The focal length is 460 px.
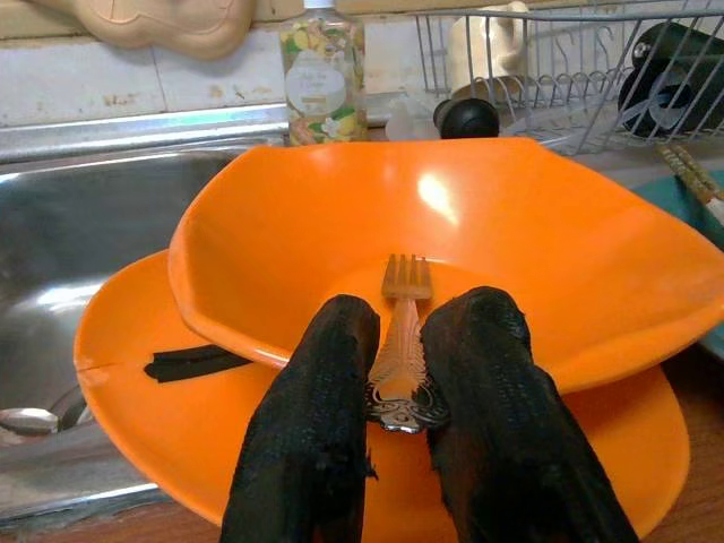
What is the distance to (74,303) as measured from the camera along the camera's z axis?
0.498m

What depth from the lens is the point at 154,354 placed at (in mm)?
184

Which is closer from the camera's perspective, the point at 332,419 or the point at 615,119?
the point at 332,419

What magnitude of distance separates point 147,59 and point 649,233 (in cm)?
53.0

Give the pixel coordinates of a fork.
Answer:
[399,341]

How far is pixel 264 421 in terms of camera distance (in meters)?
0.066

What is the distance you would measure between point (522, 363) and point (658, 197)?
0.800 feet

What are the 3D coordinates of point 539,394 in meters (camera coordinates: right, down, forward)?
(0.025, 0.018, 0.064)

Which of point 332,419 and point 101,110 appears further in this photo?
point 101,110

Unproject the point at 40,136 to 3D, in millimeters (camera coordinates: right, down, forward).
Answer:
(-357, -146, 508)

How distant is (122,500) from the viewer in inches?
5.73

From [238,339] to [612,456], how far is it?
4.67 inches

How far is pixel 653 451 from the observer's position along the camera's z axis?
139 mm

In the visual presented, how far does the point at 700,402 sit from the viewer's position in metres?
0.167

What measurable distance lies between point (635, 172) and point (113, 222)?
49.4cm

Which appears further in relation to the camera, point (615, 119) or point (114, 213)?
point (114, 213)

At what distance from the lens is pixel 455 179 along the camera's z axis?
24.4 centimetres

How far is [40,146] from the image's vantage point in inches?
19.63
